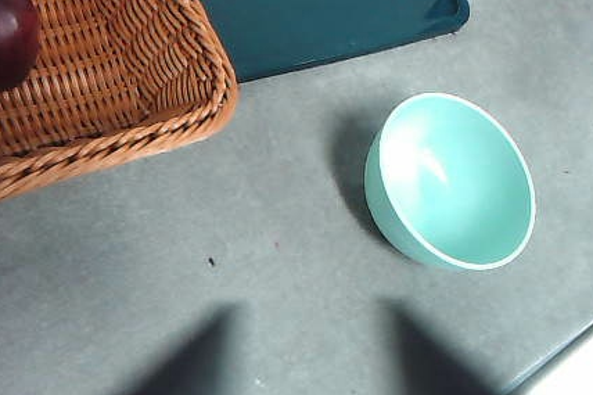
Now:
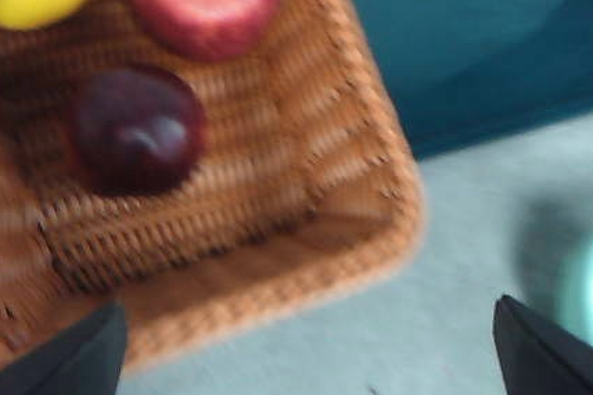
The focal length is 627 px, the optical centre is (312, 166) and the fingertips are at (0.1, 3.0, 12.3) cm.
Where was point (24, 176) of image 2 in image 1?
out of view
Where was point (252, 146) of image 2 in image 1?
[86, 59]
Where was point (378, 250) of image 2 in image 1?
[197, 115]
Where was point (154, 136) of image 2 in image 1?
out of view
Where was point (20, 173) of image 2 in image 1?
out of view
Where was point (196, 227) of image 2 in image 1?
[37, 124]
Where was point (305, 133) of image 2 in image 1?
[132, 46]
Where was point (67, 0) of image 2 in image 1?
out of view
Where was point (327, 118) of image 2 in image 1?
[150, 28]
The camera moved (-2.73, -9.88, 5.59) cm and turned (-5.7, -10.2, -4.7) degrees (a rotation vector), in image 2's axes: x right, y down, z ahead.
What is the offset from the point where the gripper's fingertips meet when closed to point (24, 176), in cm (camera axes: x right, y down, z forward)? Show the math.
In image 1: out of view, so can't triangulate
Depth by eye ≈ 29.0 cm
Right of the camera = (x - centre x) × depth / focal length = (24 - 312) × 29.0 / 627 = -13.3 cm
Down from the camera = (y - centre y) × depth / focal length = (176 - 166) × 29.0 / 627 = 0.5 cm
Offset = (right, down, depth) - fingertips = (-13.3, 0.5, 29.0) - (0.1, 3.0, 12.3) = (-13.4, -2.5, 16.7) cm
Between the fingers? no
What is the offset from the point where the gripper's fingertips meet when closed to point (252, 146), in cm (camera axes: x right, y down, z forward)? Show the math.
In image 1: (86, 59)
Lens distortion: small
Without the rotation = (86, 59) rotated by (5.7, 10.2, 4.7) degrees = (214, -14)
Disparity in y = -14 - 146 = -160 px
Pixels from centre = -14 - 166 = -180 px
Depth = (focal length × move down - pixels from centre × move ahead) / disparity = (627 × (-9.88) - (-180) × 5.59) / (-160) = (-6194.76 - (-1006.2)) / (-160) = -5188.56 / (-160) = 32.4 cm
Right of the camera = (x - centre x) × depth / focal length = (252 - 312) × 32.4 / 627 = -3.1 cm
Down from the camera = (y - centre y) × depth / focal length = (146 - 166) × 32.4 / 627 = -1.0 cm
Offset = (right, down, depth) - fingertips = (-3.1, -1.0, 32.4) - (0.1, 3.0, 12.3) = (-3.2, -4.0, 20.1) cm
Between the fingers? no
